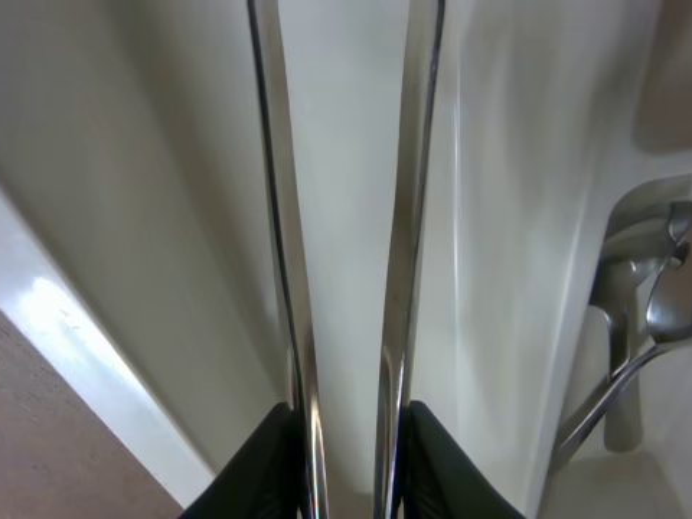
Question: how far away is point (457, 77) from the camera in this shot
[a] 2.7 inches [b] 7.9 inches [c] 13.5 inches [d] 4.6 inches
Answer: d

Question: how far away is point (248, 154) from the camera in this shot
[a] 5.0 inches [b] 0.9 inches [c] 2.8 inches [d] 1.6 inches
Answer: a

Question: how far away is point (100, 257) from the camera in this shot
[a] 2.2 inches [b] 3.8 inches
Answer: b

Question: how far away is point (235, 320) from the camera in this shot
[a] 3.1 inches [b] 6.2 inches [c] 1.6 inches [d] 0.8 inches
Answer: b

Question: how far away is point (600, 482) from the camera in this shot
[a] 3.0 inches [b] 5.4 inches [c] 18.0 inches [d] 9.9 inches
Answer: d

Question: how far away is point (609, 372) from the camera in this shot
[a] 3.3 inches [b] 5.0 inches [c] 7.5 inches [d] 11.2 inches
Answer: c

